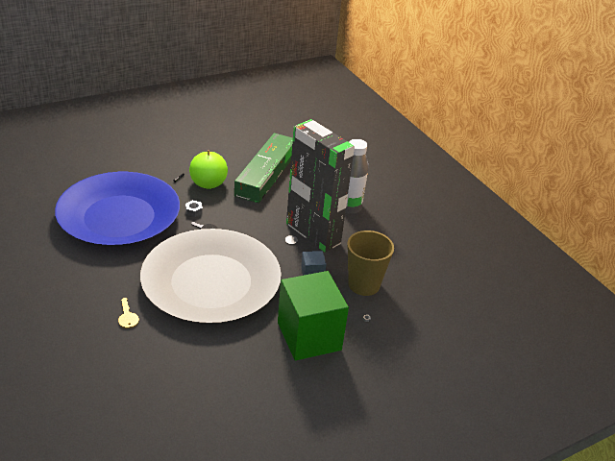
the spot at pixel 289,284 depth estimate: 101 cm
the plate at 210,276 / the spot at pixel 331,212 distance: 21 cm
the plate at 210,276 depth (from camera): 113 cm
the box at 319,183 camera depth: 114 cm
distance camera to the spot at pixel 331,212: 115 cm
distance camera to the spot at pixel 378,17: 160 cm
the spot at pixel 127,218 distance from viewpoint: 122 cm
